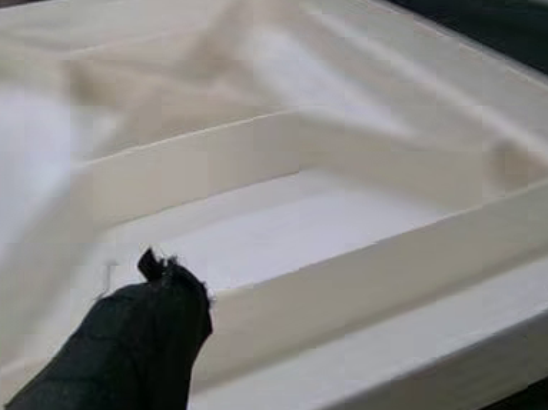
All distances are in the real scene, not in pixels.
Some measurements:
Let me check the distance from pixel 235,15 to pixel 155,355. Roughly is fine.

Estimated: 18 inches.

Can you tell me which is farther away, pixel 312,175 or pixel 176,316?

Pixel 312,175 is the farther one.

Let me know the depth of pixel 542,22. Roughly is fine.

Approximately 18 inches.

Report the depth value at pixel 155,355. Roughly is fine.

Close to 3 inches.

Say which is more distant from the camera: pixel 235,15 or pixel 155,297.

That's pixel 235,15.

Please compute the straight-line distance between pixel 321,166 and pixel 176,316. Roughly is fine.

Around 8 inches, point to point.

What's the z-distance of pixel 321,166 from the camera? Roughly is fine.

11 inches, roughly.

